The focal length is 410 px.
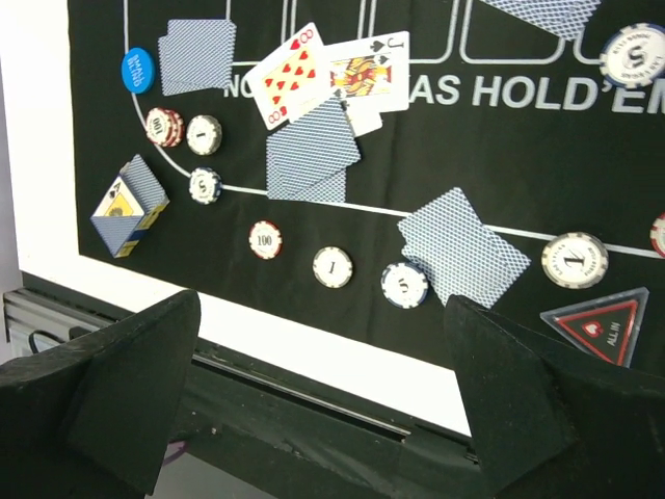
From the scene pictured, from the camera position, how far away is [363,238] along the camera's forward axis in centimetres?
38.1

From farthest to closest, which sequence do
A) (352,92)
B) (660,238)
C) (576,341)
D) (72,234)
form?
1. (72,234)
2. (352,92)
3. (576,341)
4. (660,238)

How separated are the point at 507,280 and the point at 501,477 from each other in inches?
9.89

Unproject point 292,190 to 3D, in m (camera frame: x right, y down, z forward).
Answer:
(-0.037, -0.057, 0.407)

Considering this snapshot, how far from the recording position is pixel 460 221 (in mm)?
338

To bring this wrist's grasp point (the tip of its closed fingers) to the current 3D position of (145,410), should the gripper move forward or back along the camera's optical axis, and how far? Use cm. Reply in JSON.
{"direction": "back", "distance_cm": 4.4}

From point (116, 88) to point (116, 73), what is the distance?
0.71 inches

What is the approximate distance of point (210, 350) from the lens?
19.81 inches

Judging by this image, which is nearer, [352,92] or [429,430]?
[352,92]

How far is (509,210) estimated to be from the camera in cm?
32.0

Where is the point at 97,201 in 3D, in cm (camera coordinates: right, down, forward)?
(-31.5, -6.3, 54.9)

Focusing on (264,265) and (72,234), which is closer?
(264,265)

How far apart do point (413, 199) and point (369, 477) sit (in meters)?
0.291

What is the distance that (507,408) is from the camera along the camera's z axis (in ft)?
0.320

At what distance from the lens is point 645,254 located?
28.4 centimetres

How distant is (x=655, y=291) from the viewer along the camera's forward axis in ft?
0.934

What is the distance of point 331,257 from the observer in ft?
1.286

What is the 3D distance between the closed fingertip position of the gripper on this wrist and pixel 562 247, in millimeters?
220

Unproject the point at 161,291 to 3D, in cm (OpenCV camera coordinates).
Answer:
(-21.6, 5.6, 52.3)

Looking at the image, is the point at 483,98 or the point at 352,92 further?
the point at 352,92

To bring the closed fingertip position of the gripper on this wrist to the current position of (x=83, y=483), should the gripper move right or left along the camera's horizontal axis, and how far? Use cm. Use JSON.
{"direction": "left", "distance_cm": 4.5}

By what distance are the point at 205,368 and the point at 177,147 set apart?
270 millimetres

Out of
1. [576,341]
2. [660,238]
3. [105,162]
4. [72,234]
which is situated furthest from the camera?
[72,234]

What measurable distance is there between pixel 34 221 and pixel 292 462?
528 mm

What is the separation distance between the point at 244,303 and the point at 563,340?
1.027ft

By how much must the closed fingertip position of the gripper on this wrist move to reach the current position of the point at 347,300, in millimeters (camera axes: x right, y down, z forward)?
(20, 33, 250)

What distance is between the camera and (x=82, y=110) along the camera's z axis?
0.532 meters
